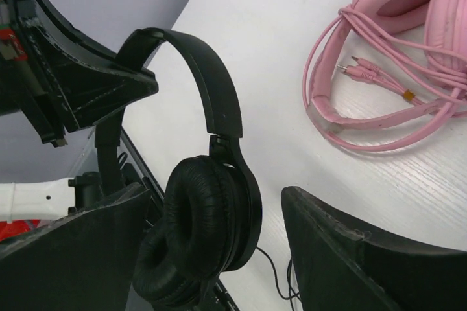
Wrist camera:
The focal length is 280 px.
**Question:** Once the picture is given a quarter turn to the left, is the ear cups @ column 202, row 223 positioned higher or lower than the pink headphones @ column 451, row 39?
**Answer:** lower

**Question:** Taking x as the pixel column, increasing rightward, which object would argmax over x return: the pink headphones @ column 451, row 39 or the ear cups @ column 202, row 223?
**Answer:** the pink headphones

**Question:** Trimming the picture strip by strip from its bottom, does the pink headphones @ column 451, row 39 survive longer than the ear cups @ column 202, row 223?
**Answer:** yes

